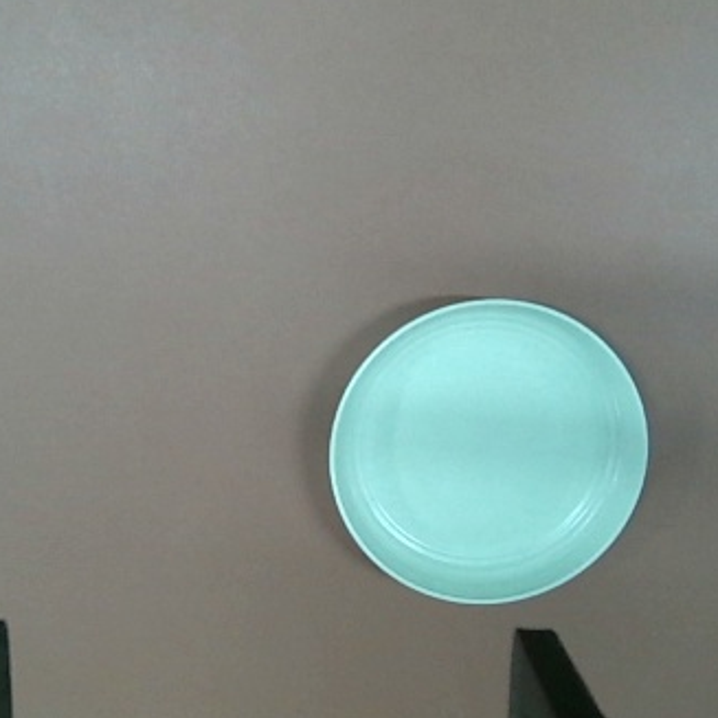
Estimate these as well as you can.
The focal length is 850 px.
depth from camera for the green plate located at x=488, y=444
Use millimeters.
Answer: It's 554mm away.
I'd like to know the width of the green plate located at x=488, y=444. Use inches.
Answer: Close to 7.8in.
